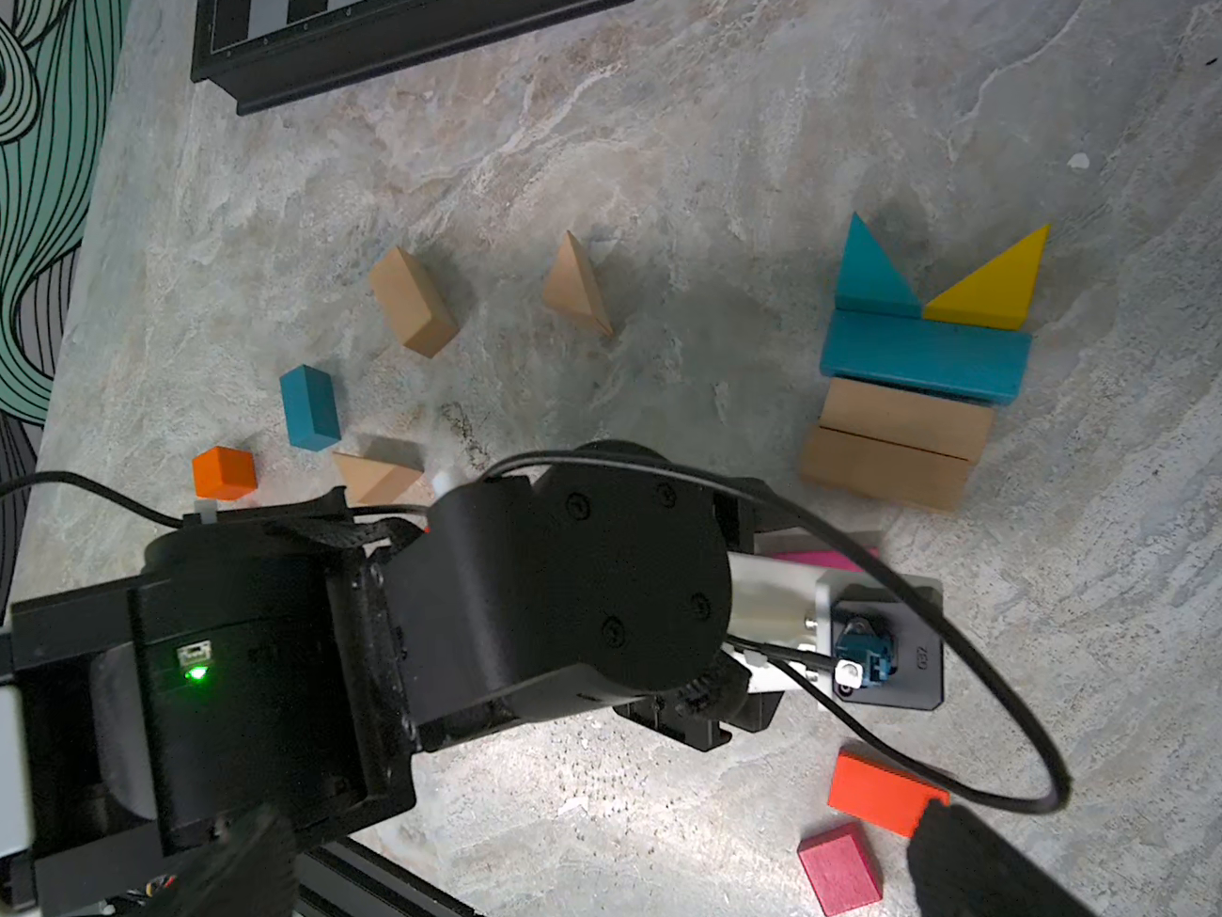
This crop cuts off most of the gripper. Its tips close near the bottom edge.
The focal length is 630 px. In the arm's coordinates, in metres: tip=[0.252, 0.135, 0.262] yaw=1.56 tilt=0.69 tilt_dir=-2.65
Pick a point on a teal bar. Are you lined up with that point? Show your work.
Teal bar: at (926, 363)
Where the gripper would land if lowered vertically: (779, 701)
Offset right in the image ≈ 0.075 m
Offset up in the image ≈ 0.157 m
Image right, in the arm's axes = (cos(yaw), sin(yaw)) = (cos(1.56), sin(1.56)) = (0.011, 1.000)
Image up, in the arm's axes = (-sin(yaw), cos(yaw)) = (-1.000, 0.011)
Move = offset right × image right + offset up × image up = 0.075 × (0.011, 1.000) + 0.157 × (-1.000, 0.011) = (-0.156, 0.077) m
Goal = tip + move = (0.252, 0.135) + (-0.156, 0.077) = (0.096, 0.212) m
Distance to move = √((-0.156)² + 0.077²) = 0.174 m
Lined up (within 0.02 m)? 0.174 ≥ 0.02, so no
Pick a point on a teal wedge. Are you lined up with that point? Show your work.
Teal wedge: at (869, 276)
Where the gripper would land if lowered vertically: (779, 701)
Offset right in the image ≈ 0.052 m
Offset up in the image ≈ 0.197 m
Image right, in the arm's axes = (cos(yaw), sin(yaw)) = (cos(1.56), sin(1.56)) = (0.011, 1.000)
Image up, in the arm's axes = (-sin(yaw), cos(yaw)) = (-1.000, 0.011)
Move = offset right × image right + offset up × image up = 0.052 × (0.011, 1.000) + 0.197 × (-1.000, 0.011) = (-0.196, 0.054) m
Goal = tip + move = (0.252, 0.135) + (-0.196, 0.054) = (0.056, 0.189) m
Distance to move = √((-0.196)² + 0.054²) = 0.203 m
Lined up (within 0.02 m)? 0.203 ≥ 0.02, so no
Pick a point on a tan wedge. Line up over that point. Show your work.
Tan wedge: at (578, 290)
Where the gripper would land if lowered vertically: (779, 701)
Offset right in the image ≈ -0.105 m
Offset up in the image ≈ 0.219 m
Image right, in the arm's axes = (cos(yaw), sin(yaw)) = (cos(1.56), sin(1.56)) = (0.011, 1.000)
Image up, in the arm's axes = (-sin(yaw), cos(yaw)) = (-1.000, 0.011)
Move = offset right × image right + offset up × image up = -0.105 × (0.011, 1.000) + 0.219 × (-1.000, 0.011) = (-0.220, -0.103) m
Goal = tip + move = (0.252, 0.135) + (-0.220, -0.103) = (0.032, 0.032) m
Distance to move = √((-0.220)² + (-0.103)²) = 0.243 m
Lined up before the move (within 0.02 m)? 0.243 ≥ 0.02, so no
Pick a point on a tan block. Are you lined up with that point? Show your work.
Tan block: at (414, 300)
Where the gripper would land if lowered vertically: (779, 701)
Offset right in the image ≈ -0.222 m
Offset up in the image ≈ 0.232 m
Image right, in the arm's axes = (cos(yaw), sin(yaw)) = (cos(1.56), sin(1.56)) = (0.011, 1.000)
Image up, in the arm's axes = (-sin(yaw), cos(yaw)) = (-1.000, 0.011)
Move = offset right × image right + offset up × image up = -0.222 × (0.011, 1.000) + 0.232 × (-1.000, 0.011) = (-0.234, -0.219) m
Goal = tip + move = (0.252, 0.135) + (-0.234, -0.219) = (0.018, -0.084) m
Distance to move = √((-0.234)² + (-0.219)²) = 0.320 m
Lined up (within 0.02 m)? 0.320 ≥ 0.02, so no
